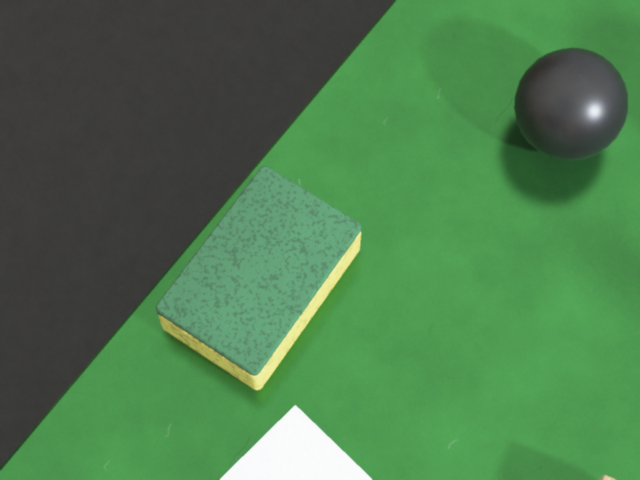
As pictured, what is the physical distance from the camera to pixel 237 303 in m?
0.71

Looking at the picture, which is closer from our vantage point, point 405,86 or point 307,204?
point 307,204

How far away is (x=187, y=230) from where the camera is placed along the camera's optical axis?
153.2 cm

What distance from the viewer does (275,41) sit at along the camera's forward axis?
1629mm

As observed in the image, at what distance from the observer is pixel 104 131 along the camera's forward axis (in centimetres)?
158.1

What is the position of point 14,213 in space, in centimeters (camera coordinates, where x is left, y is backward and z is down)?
(36.9, -154.0, -3.2)

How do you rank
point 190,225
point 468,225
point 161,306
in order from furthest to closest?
point 190,225 → point 468,225 → point 161,306

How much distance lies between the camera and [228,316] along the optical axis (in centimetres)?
70.8

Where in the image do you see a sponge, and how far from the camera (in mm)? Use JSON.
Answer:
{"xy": [259, 277], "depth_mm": 716}

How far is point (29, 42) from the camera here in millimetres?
1628

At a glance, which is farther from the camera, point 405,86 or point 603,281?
point 405,86

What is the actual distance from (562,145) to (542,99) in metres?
0.03

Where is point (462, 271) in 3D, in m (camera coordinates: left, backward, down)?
(-0.084, -0.756, 0.019)

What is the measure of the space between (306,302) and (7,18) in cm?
106.0

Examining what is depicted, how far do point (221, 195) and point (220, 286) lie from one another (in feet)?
2.76

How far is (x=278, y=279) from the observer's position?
71.6 cm

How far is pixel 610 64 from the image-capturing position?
0.74 meters

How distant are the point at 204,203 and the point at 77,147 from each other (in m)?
0.18
